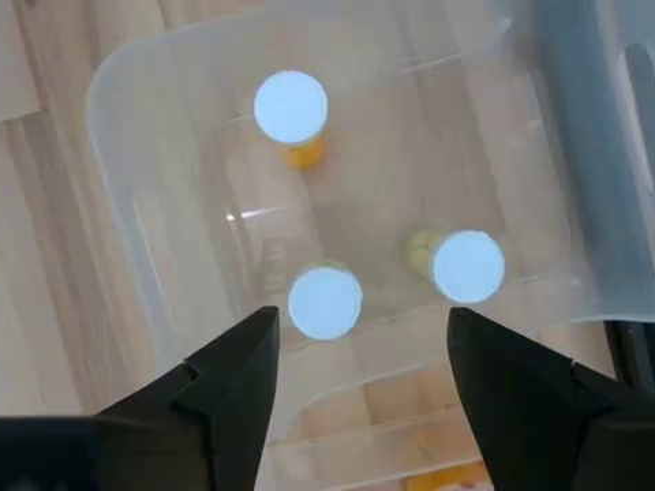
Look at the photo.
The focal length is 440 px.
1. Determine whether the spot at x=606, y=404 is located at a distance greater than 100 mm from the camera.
No.
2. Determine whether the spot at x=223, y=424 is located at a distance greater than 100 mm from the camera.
No.
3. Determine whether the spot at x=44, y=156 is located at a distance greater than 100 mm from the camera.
Yes.
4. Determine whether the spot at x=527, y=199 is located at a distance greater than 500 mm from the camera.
No.
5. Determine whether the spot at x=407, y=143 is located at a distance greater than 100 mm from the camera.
Yes.
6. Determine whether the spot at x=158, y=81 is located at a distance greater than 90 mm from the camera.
Yes.
